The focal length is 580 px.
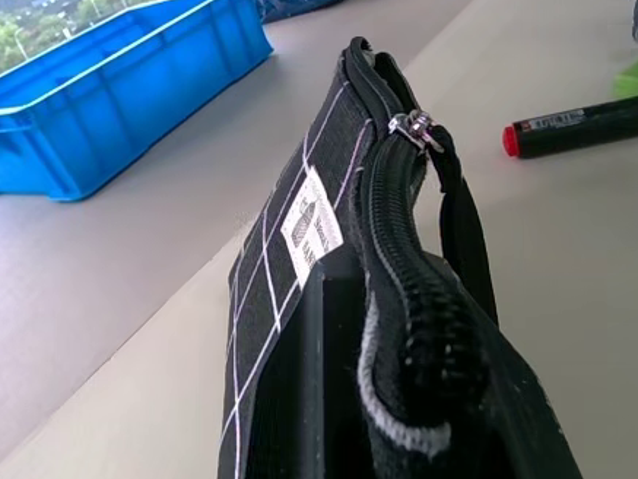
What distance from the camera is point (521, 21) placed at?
40.8 cm

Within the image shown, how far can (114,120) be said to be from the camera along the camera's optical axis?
1.544ft

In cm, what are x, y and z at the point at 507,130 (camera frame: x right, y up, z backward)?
(8.7, 5.0, -26.6)

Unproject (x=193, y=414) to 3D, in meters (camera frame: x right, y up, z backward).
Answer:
(-0.043, -0.059, -0.196)

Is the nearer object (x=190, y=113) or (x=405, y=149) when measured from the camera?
(x=405, y=149)

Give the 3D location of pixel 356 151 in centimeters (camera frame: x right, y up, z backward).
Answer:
(0.8, 1.8, -12.0)

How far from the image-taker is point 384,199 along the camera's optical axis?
82 mm

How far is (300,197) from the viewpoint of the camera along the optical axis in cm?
15.7

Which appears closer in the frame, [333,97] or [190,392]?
[333,97]

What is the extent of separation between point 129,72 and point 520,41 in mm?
308

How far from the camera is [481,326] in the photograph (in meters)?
0.065

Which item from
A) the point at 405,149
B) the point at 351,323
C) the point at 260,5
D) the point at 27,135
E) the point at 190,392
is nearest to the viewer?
the point at 351,323

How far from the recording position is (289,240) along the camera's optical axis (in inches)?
6.11

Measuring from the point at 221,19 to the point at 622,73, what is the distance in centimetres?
38.5

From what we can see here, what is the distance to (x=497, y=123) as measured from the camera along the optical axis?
296mm

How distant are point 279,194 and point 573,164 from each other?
0.144 meters

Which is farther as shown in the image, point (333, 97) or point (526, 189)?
point (526, 189)

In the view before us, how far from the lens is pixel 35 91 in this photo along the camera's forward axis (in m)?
0.629

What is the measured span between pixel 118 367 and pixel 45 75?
51.5 centimetres

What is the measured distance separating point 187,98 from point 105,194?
12.9cm

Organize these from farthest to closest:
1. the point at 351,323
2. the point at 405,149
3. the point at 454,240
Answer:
the point at 454,240 → the point at 405,149 → the point at 351,323

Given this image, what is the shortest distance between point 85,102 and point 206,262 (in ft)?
0.799

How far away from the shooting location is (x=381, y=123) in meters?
0.111
